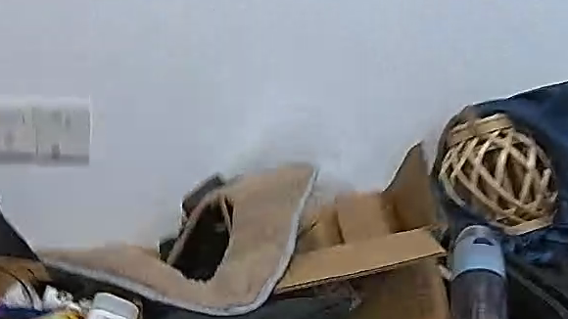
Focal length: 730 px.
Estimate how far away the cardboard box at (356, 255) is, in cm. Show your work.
Actual span: about 17.1 cm
Edge pixels: (292, 260), (444, 250)
Apparent span = sqrt((444 - 292)^2 + (260 - 250)^2) = 152 px
Distance = focal length * actual span / apparent span = 730 * 17.1 / 152 = 82.1 cm
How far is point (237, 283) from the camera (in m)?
0.763
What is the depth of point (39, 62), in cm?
104.3
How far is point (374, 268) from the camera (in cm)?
77.0
